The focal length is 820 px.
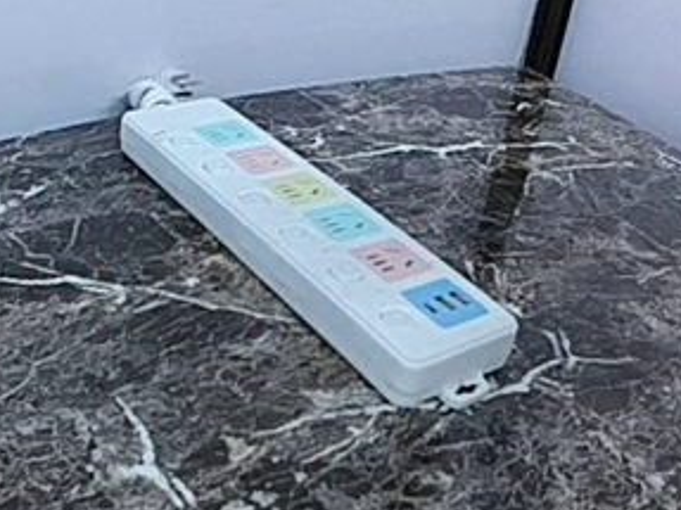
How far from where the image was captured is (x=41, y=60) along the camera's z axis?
58.1 cm

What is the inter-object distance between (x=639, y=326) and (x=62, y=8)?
459mm

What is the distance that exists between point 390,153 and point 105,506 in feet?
1.277

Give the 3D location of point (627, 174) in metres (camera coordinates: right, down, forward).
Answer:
(0.249, -0.075, 0.681)

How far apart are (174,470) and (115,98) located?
400mm

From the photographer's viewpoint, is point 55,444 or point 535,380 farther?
point 535,380

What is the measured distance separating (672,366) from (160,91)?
39.6 cm

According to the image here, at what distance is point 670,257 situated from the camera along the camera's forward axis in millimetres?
565

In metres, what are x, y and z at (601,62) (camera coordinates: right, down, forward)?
(0.305, -0.229, 0.911)

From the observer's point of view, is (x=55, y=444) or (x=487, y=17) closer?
(x=55, y=444)

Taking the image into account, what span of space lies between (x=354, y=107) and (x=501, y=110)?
150mm

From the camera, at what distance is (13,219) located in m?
0.468

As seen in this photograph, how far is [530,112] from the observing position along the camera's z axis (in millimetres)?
765

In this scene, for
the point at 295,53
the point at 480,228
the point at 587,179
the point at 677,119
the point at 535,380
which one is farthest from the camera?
the point at 677,119

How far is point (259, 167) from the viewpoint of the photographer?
50.0 centimetres

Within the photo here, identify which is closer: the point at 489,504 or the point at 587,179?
the point at 489,504

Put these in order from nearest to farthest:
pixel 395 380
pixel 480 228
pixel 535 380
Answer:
pixel 395 380 → pixel 535 380 → pixel 480 228

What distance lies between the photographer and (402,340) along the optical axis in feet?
1.222

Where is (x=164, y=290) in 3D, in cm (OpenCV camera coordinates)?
(-9.4, 1.8, 42.9)

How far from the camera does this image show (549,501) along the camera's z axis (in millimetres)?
343

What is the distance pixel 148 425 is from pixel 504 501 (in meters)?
0.159

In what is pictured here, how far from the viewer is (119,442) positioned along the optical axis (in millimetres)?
332

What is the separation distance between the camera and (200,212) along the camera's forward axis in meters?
0.484
